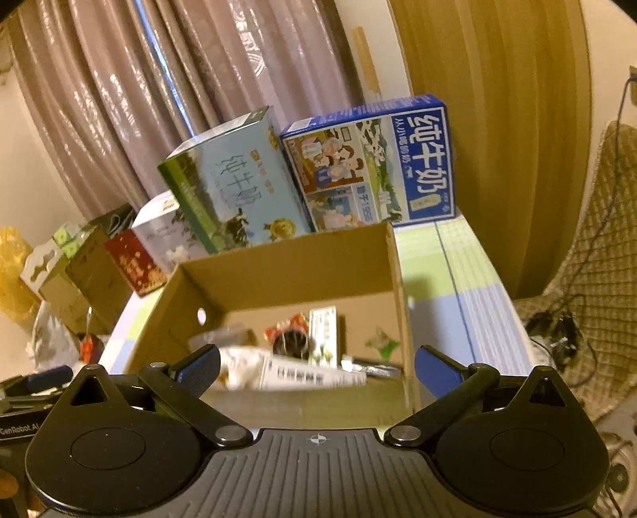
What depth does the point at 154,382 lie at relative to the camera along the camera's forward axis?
0.247 ft

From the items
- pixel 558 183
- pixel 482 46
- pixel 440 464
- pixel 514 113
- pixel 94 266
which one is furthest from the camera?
pixel 94 266

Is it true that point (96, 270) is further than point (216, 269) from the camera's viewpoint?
Yes

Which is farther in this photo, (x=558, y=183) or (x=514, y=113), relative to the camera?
(x=558, y=183)

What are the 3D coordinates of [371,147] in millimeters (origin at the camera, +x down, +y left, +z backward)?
(-211, -89, -453)

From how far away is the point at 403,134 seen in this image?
430 millimetres

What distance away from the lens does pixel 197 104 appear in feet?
3.73

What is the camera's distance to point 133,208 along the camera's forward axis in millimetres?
1428

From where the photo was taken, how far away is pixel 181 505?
34 millimetres

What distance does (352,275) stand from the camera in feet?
1.39

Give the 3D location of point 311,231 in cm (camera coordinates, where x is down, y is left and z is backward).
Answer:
(-8.4, 1.2, -56.6)

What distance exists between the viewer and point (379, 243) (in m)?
0.38

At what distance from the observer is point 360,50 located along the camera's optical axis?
69.9cm

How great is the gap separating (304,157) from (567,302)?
2.362 ft

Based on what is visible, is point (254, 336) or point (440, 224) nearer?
point (254, 336)

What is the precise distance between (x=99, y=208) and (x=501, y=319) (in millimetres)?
2115

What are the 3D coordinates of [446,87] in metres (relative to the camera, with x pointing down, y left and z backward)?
(-0.358, -0.244, -0.444)

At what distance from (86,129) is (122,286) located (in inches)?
36.61

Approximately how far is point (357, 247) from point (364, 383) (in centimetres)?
20.7

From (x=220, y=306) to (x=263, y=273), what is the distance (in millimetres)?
129

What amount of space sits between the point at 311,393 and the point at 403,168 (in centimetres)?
39.7

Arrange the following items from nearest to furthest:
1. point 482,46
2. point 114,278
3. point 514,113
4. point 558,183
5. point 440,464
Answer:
point 440,464 → point 482,46 → point 514,113 → point 558,183 → point 114,278

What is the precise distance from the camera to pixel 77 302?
95.7 cm
